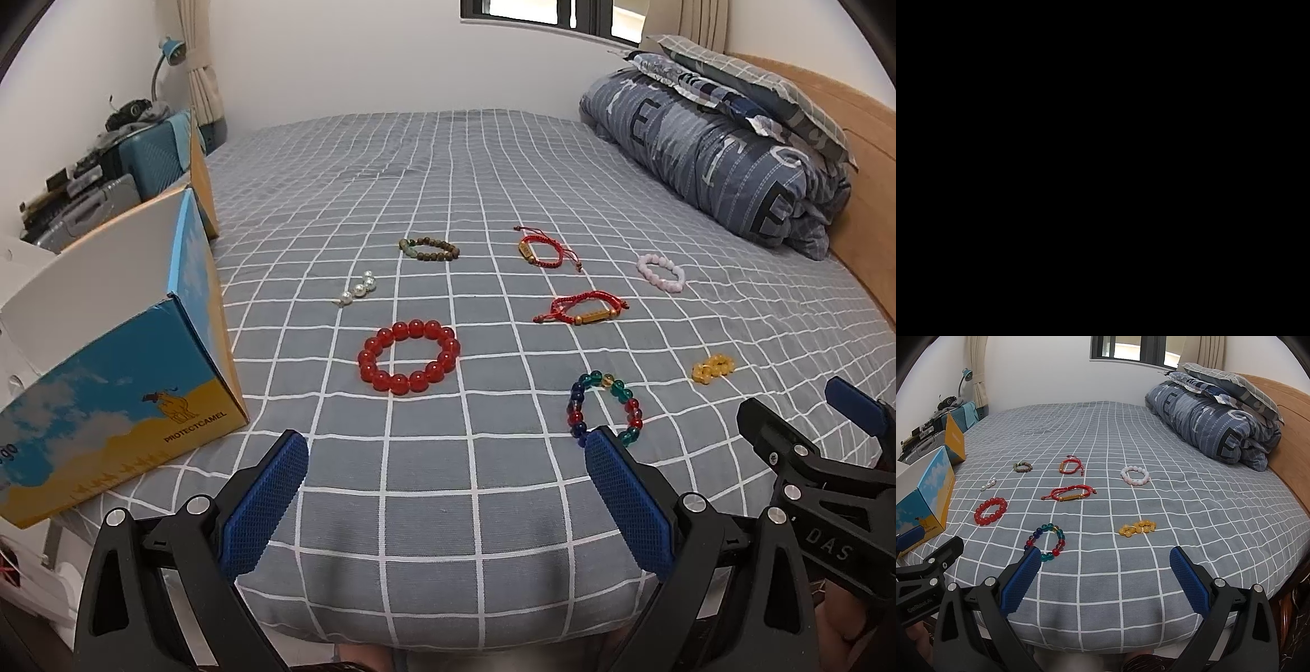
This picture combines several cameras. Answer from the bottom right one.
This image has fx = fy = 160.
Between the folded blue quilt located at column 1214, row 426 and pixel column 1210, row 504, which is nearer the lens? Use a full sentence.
Of pixel column 1210, row 504 and the folded blue quilt located at column 1214, row 426, the one in front from the camera's view is pixel column 1210, row 504.
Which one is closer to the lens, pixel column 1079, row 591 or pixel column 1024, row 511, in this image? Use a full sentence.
Pixel column 1079, row 591 and pixel column 1024, row 511 differ in depth, and the closer of them is pixel column 1079, row 591.
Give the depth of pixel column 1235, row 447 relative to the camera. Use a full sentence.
Along the camera's viewing axis, pixel column 1235, row 447 is 40.5 cm out.
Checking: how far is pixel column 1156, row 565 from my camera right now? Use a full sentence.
Measured from the camera, pixel column 1156, row 565 is 18.9 cm away.
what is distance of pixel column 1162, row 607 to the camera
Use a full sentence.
Relative to the camera, pixel column 1162, row 607 sits at a depth of 14.9 cm.
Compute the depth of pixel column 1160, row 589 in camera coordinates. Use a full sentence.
The z-distance from the camera to pixel column 1160, row 589 is 16.5 cm.
